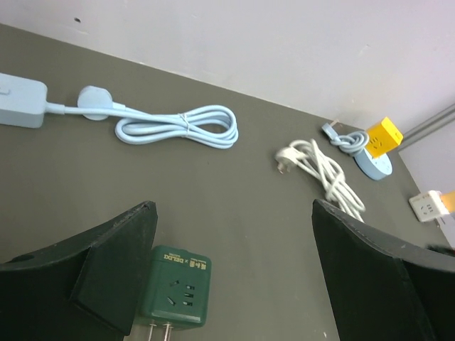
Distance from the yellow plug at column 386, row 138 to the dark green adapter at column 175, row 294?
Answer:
53.9 centimetres
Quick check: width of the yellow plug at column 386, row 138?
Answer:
7.5 centimetres
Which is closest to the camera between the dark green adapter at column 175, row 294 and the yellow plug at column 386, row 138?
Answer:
the dark green adapter
